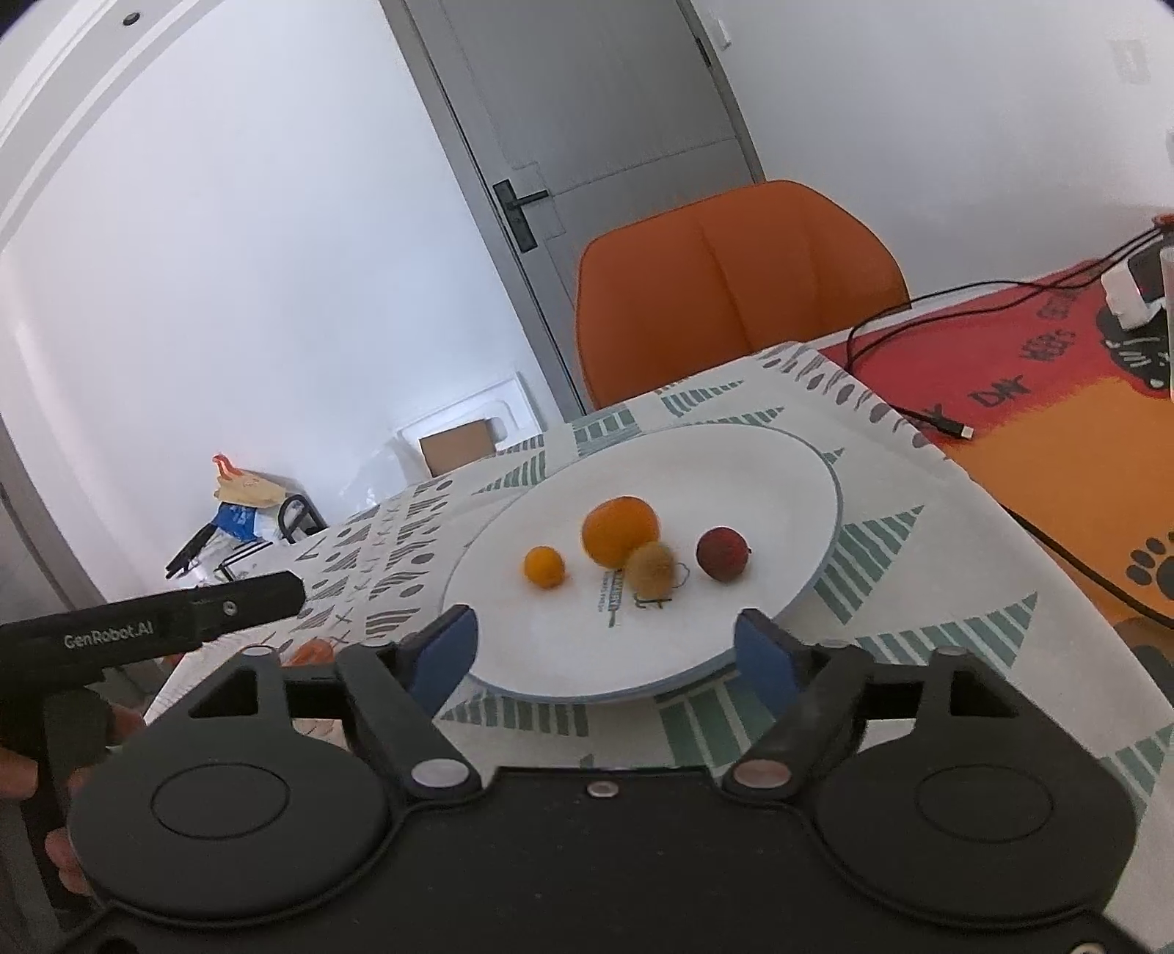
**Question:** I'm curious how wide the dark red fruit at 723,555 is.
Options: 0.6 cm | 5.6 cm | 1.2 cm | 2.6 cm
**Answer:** 2.6 cm

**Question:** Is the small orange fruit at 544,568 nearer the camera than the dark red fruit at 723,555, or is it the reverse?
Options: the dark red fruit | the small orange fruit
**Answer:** the dark red fruit

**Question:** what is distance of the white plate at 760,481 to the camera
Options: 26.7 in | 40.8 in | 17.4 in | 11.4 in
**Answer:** 11.4 in

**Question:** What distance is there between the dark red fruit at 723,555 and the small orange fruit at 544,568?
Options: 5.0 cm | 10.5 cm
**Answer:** 10.5 cm

